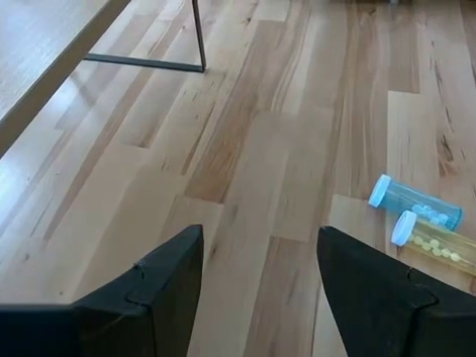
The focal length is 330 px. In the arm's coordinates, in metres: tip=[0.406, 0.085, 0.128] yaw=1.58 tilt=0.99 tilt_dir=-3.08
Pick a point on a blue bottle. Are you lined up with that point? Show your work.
Blue bottle: pixel (415, 210)
Where the gripper would land if lowered straight down: (268, 333)
Offset right in the picture ≈ 0.116 m
Offset up in the picture ≈ 0.081 m
Picture right, in the arm's axes = (cos(yaw), sin(yaw)) = (cos(1.58), sin(1.58)) = (-0.009, 1.000)
Picture up, in the arm's axes = (-sin(yaw), cos(yaw)) = (-1.000, -0.009)
Move = offset right × picture right + offset up × picture up = 0.116 × (-0.009, 1.000) + 0.081 × (-1.000, -0.009) = (-0.082, 0.115) m
Target = tip + move = (0.406, 0.085) + (-0.082, 0.115) = (0.324, 0.200) m
Distance to move = √((-0.082)² + 0.115²) = 0.141 m
Lined up (within 0.02 m)? 0.141 ≥ 0.02, so no
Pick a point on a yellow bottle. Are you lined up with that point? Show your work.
Yellow bottle: pixel (446, 250)
Where the gripper would land if lowered straight down: (268, 333)
Offset right in the picture ≈ 0.134 m
Offset up in the picture ≈ 0.054 m
Picture right, in the arm's axes = (cos(yaw), sin(yaw)) = (cos(1.58), sin(1.58)) = (-0.009, 1.000)
Picture up, in the arm's axes = (-sin(yaw), cos(yaw)) = (-1.000, -0.009)
Move = offset right × picture right + offset up × picture up = 0.134 × (-0.009, 1.000) + 0.054 × (-1.000, -0.009) = (-0.055, 0.134) m
Target = tip + move = (0.406, 0.085) + (-0.055, 0.134) = (0.351, 0.219) m
Distance to move = √((-0.055)² + 0.134²) = 0.145 m
Lined up (within 0.02 m)? 0.145 ≥ 0.02, so no
